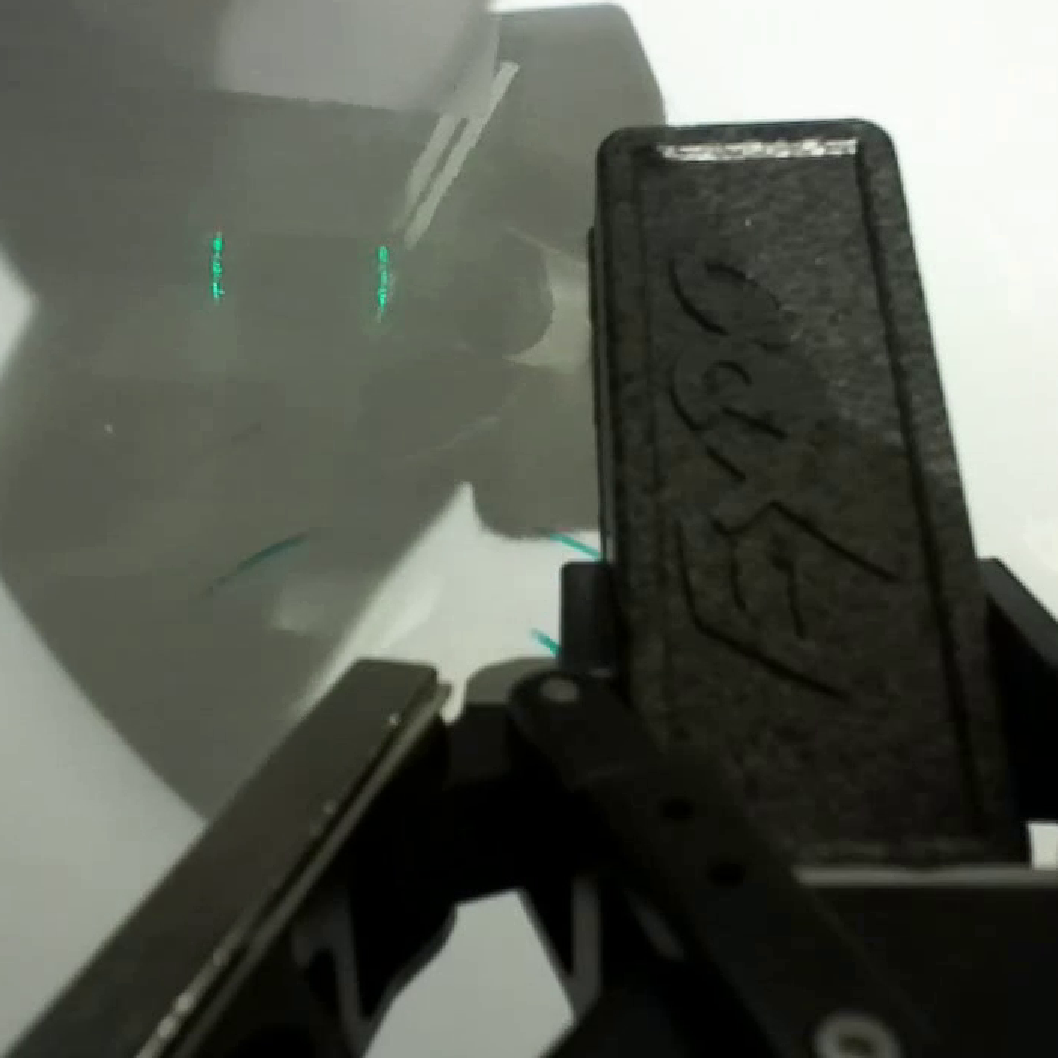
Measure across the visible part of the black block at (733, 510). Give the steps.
Actual size ≈ 4.9 cm
Edge pixels: (601, 533), (957, 472)
Size in the image = √((957 − 601)² + (533 − 472)²) = 361 px
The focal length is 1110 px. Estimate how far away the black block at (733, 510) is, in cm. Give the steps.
Distance = focal length × actual size ÷ size in the image = 1110 × 4.9 ÷ 361 = 15.1 cm
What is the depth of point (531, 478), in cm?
28.2
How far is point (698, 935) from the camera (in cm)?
7.9
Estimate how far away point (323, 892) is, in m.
0.091
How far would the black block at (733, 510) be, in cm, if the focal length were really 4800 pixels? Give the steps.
Distance = focal length × actual size ÷ size in the image = 4800 × 4.9 ÷ 361 = 65.2 cm
